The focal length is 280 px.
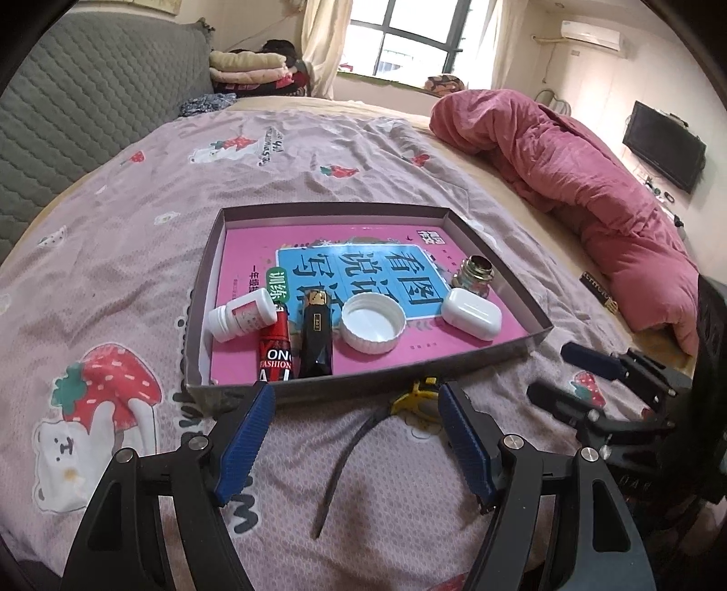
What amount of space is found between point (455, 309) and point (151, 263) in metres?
0.30

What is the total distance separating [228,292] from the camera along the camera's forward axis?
22.9cm

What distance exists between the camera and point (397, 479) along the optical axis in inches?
6.12

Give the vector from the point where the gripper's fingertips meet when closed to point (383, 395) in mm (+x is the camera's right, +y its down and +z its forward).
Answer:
(17, 24, 62)

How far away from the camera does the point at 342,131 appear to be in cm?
64.1

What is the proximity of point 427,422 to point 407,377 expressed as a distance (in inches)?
1.54

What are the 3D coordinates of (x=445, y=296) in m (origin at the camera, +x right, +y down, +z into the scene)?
(0.086, -0.016, 0.273)

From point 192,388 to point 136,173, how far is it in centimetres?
51.2

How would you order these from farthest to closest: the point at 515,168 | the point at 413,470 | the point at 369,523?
the point at 515,168
the point at 413,470
the point at 369,523

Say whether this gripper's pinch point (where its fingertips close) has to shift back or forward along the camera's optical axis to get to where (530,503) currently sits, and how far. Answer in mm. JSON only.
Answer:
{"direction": "back", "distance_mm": 82}

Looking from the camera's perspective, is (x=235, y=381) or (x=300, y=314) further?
(x=300, y=314)

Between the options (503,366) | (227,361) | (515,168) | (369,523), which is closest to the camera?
(369,523)

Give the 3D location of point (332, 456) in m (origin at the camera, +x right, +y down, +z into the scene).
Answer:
(-0.017, 0.091, 0.160)

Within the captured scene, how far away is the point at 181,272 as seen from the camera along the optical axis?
0.774 ft

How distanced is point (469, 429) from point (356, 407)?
111mm

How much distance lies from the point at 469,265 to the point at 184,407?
28.0 centimetres

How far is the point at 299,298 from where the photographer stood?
239 mm

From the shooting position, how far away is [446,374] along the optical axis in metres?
0.20

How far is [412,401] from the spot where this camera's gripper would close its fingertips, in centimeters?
7.0

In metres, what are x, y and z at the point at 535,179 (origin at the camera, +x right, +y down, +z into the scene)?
(0.483, -0.362, 0.592)

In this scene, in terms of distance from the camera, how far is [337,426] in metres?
0.17

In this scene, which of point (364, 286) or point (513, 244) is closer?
point (364, 286)

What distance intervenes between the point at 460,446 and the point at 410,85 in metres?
3.19

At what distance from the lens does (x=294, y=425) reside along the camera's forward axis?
16.9 cm

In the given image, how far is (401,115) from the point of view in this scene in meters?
1.25

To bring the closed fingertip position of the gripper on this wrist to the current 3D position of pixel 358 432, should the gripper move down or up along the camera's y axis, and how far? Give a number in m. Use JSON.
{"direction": "down", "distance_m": 0.045}

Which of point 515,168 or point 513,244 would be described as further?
point 515,168
